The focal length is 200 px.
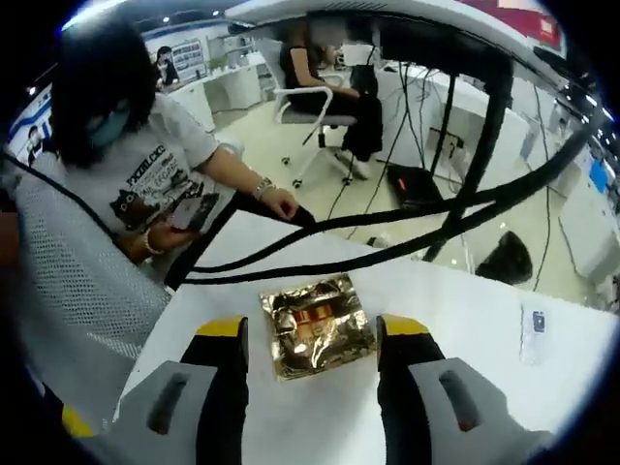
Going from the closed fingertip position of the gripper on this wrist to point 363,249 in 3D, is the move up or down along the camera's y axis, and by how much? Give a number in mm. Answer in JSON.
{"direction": "up", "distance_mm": 40}

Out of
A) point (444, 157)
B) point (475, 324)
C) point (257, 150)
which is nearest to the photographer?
point (475, 324)

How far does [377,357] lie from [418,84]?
1.444 meters

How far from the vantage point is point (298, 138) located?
1.892 meters

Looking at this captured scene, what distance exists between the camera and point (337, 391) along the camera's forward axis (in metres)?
0.090

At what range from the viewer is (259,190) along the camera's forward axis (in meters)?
0.521

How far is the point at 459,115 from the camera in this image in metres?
1.093

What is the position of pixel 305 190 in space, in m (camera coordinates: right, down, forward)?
(-0.041, -0.260, 1.366)

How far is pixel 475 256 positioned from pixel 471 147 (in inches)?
32.99

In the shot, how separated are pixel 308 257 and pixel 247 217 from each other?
7.4cm

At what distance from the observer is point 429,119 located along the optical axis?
108.0 centimetres

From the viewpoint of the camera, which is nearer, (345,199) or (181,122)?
(181,122)

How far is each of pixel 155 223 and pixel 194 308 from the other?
31.3cm

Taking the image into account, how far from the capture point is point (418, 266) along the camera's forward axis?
140 mm

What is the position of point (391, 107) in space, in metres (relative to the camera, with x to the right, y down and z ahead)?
(0.547, -0.833, 1.145)

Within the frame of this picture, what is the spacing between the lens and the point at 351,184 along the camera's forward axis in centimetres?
135.9

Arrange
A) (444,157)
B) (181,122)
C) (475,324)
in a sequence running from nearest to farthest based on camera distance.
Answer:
(475,324) → (181,122) → (444,157)

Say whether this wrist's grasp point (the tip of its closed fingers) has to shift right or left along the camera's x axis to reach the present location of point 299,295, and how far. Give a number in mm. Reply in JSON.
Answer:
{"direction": "left", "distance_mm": 19}

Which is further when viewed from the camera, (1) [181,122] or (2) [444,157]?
(2) [444,157]

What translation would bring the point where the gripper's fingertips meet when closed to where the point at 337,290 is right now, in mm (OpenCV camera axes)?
(6, -14, 6)

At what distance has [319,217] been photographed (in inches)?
47.67

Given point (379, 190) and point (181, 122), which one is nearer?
point (181, 122)

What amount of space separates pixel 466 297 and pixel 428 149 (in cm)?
166.9

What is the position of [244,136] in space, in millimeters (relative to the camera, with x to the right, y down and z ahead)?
(-773, -1070, 2105)

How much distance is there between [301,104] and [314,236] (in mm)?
1159

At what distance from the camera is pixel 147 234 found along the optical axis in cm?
30.9

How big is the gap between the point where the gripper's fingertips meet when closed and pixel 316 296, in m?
0.014
